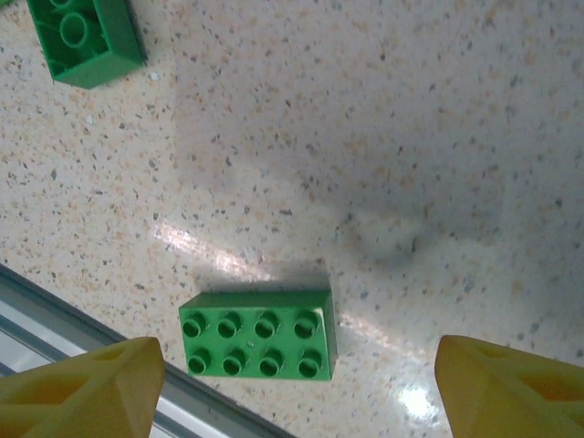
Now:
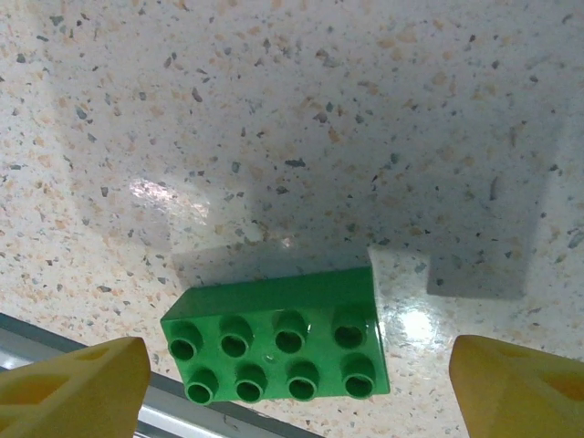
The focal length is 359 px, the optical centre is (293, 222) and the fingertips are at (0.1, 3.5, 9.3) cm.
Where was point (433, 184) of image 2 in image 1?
[375, 236]
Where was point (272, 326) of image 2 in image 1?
[255, 319]
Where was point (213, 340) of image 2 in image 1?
[212, 326]
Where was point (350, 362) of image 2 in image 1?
[304, 351]
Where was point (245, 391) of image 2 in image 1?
[229, 366]
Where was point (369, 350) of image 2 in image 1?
[317, 344]
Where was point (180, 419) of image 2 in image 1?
[176, 405]
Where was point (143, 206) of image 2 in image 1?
[180, 229]
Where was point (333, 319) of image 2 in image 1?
[296, 318]
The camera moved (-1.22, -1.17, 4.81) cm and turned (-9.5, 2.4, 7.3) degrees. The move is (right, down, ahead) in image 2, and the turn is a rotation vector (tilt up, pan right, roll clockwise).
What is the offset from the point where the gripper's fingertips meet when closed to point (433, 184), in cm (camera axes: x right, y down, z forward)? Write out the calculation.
Same point in image 1: (375, 236)
Lens distortion: small
Without the rotation = (375, 236) rotated by (9.5, -2.4, -7.3) degrees = (357, 167)
Disparity in x = 357 − 433 = -76 px
Pixels from centre = 357 − 293 = 64 px
Depth = (focal length × move right − pixels from centre × move ahead) / disparity = (359 × (-1.22) − 64 × 4.81) / (-76) = (-437.98 − 307.84) / (-76) = -745.82 / (-76) = 9.8 cm
Right of the camera = (x − centre x) × depth / focal length = (433 − 293) × 9.8 / 359 = 3.8 cm
Down from the camera = (y − centre y) × depth / focal length = (184 − 222) × 9.8 / 359 = -1.0 cm
From the fingertips = (right, down, depth) − fingertips = (3.8, -1.0, 9.8) − (0.1, 3.5, 9.3) = (3.7, -4.5, 0.5) cm
Is that point where the fingertips would close? no
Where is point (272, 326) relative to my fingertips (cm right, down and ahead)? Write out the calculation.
Same point in image 1: (255, 319)
Lens distortion: small
Without the rotation = (255, 319) rotated by (9.5, -2.4, -7.3) degrees = (250, 263)
Disparity in y = 263 − 326 = -63 px
Pixels from centre = 263 − 222 = 41 px
Depth = (focal length × move down − pixels from centre × move ahead) / disparity = (359 × (-1.17) − 41 × 4.81) / (-63) = (-420.03 − 197.21) / (-63) = -617.24 / (-63) = 9.8 cm
Right of the camera = (x − centre x) × depth / focal length = (272 − 293) × 9.8 / 359 = -0.6 cm
Down from the camera = (y − centre y) × depth / focal length = (326 − 222) × 9.8 / 359 = 2.8 cm
From the fingertips = (right, down, depth) − fingertips = (-0.6, 2.8, 9.8) − (0.1, 3.5, 9.3) = (-0.7, -0.7, 0.5) cm
Is that point where the fingertips would close? maybe
